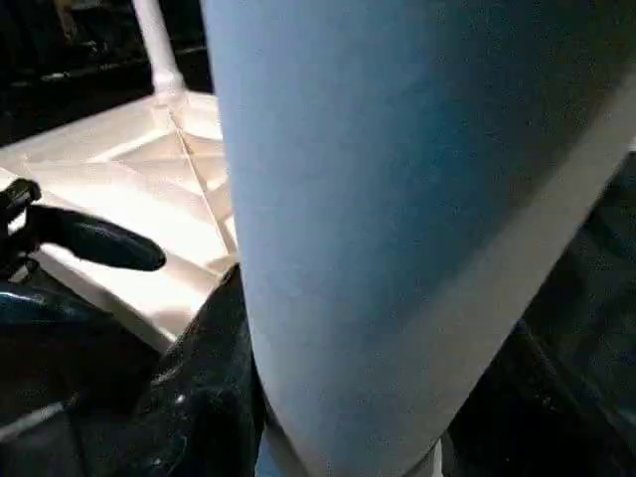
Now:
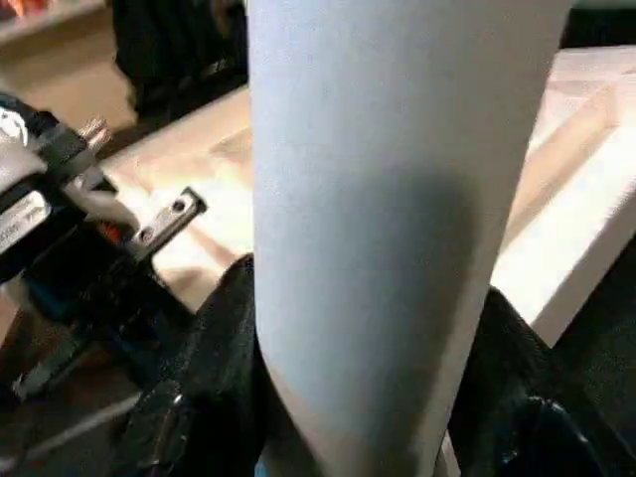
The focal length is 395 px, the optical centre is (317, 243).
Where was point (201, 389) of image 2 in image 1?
on the gripper
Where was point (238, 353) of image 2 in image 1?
on the gripper
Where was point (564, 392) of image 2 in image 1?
on the gripper
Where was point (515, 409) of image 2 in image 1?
on the gripper
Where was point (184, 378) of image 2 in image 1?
on the gripper
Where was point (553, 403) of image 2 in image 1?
on the gripper
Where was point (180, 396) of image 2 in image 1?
on the gripper
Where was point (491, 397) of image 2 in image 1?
on the gripper
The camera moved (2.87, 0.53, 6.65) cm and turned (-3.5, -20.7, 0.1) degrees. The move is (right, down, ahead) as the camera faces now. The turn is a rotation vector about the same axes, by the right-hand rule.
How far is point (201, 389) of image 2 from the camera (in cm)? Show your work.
Match in image 1: it moves with the camera, so can't triangulate
Estimated depth ≈ 5.9 cm
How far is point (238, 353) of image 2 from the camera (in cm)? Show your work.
Match in image 1: it moves with the camera, so can't triangulate
Estimated depth ≈ 6.6 cm
